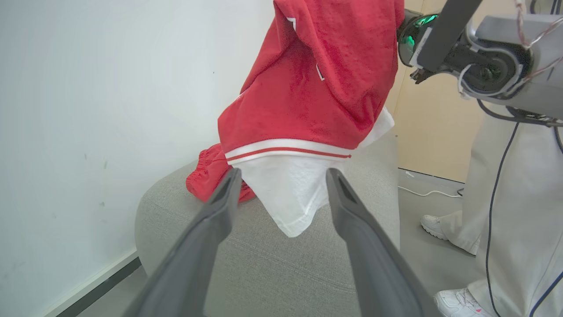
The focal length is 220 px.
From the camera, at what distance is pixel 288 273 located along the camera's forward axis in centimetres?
34.4

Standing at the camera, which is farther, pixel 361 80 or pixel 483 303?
pixel 483 303

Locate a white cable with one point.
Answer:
(428, 193)

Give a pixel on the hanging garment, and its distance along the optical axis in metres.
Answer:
(308, 88), 0.215 metres

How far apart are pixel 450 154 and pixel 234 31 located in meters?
1.42

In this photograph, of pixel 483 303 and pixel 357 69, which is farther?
pixel 483 303

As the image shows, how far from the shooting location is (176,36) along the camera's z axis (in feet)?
1.87

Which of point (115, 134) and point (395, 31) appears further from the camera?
point (115, 134)

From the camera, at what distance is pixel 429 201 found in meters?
1.18

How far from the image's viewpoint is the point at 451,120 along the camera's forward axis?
1.25m

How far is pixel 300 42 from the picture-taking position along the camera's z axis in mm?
209

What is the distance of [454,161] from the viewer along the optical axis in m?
1.32

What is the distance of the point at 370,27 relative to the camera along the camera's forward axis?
7.53 inches

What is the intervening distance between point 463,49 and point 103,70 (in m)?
0.62

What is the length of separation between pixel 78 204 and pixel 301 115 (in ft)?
1.82

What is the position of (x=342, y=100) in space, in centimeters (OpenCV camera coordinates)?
(5.8, -6.5, 20.6)

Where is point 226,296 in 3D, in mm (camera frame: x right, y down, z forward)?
(-105, 236, 386)

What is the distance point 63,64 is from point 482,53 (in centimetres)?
63.3

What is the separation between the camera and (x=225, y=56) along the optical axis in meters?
0.75
